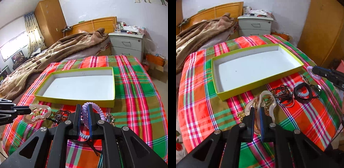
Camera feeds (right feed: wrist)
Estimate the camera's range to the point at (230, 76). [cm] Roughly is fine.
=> approximately 22 cm
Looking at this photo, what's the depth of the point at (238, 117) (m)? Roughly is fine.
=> approximately 0.16 m
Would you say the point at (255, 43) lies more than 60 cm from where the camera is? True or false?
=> false
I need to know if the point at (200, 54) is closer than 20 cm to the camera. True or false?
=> false
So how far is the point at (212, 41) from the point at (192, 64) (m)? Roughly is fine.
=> approximately 0.31 m
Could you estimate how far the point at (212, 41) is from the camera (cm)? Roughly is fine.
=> approximately 44 cm
